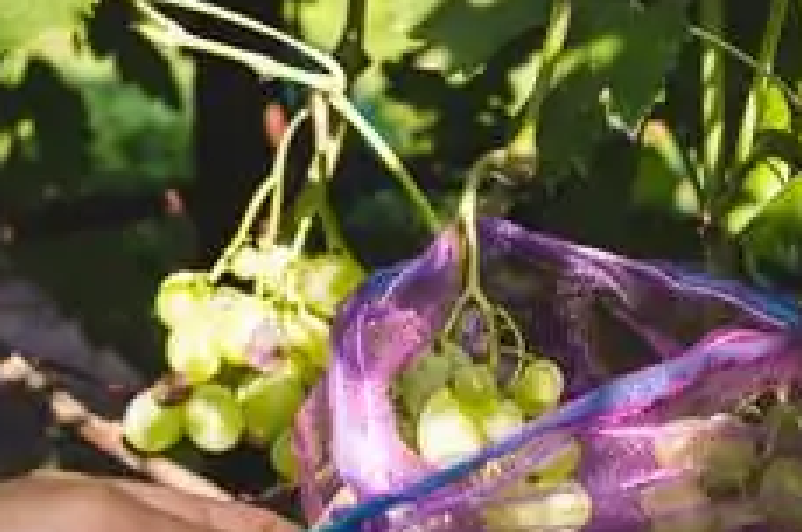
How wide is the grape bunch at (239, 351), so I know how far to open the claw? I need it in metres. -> ~0.079 m
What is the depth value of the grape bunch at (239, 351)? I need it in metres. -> ~1.169 m
